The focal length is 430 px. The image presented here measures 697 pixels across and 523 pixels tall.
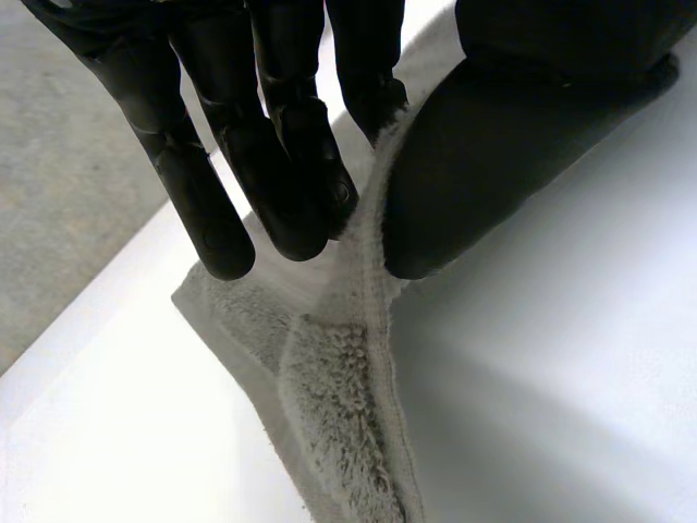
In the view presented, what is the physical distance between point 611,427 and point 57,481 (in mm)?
426

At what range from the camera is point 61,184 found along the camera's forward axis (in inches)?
22.56

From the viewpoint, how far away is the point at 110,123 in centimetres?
58.7

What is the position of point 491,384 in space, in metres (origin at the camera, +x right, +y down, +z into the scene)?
(0.075, 0.063, 0.224)

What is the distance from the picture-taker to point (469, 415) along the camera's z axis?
221mm

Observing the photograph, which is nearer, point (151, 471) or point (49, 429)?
point (151, 471)

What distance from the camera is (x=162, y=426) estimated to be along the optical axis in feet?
1.10

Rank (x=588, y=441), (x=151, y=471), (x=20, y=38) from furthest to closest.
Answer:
(x=20, y=38), (x=151, y=471), (x=588, y=441)

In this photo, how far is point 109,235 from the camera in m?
0.62

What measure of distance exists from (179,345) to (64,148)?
1.191ft

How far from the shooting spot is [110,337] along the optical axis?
47.7 centimetres

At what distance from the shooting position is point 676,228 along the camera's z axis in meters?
0.22

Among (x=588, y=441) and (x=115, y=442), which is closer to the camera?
(x=588, y=441)

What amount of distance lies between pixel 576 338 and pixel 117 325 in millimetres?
467

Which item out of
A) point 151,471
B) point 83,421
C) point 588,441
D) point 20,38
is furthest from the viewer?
point 20,38

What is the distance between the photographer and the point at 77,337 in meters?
0.53

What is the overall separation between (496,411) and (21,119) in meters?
0.63

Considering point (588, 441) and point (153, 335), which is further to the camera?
point (153, 335)

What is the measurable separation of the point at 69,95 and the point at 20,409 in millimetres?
393

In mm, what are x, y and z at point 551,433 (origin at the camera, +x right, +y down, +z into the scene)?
(94, 79, 198)

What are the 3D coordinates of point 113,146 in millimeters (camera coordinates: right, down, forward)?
(-332, -167, 597)

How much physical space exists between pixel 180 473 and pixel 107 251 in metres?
0.44

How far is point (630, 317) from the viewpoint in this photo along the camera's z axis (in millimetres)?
207
